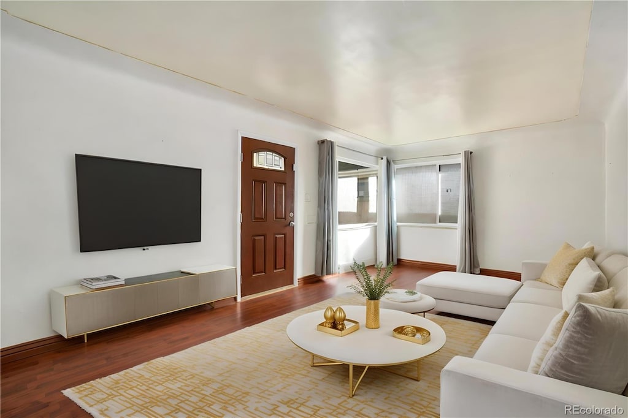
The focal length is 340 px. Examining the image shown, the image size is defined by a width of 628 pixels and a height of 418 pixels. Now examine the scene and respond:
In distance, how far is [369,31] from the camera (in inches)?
98.9

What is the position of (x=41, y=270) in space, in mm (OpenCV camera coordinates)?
(-2359, 533, 2959)

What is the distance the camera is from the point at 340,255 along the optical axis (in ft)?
21.1

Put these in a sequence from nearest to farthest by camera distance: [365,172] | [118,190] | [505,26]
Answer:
1. [505,26]
2. [118,190]
3. [365,172]

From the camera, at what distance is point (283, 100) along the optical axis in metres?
4.12

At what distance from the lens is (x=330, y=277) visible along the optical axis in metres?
6.00

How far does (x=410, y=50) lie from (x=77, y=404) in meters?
3.45

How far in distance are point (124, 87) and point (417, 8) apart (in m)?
2.88

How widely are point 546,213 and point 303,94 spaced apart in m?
4.57

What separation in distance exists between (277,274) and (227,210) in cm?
128

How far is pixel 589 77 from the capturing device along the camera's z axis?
3.13m

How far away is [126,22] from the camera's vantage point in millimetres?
2387

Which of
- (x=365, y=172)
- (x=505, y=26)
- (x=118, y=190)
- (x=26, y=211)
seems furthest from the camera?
(x=365, y=172)

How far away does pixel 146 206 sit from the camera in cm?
365

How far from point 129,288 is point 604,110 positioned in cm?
587

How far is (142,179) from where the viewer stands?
3.60 metres

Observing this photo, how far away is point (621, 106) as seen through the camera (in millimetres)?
3703

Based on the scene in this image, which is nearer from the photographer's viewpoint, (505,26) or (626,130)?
(505,26)

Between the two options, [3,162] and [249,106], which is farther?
[249,106]

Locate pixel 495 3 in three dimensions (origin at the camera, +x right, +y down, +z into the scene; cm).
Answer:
(115, -130, 216)

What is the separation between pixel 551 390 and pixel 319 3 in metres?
2.33

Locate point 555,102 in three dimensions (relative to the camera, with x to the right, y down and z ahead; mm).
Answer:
(2987, -1314, 4223)
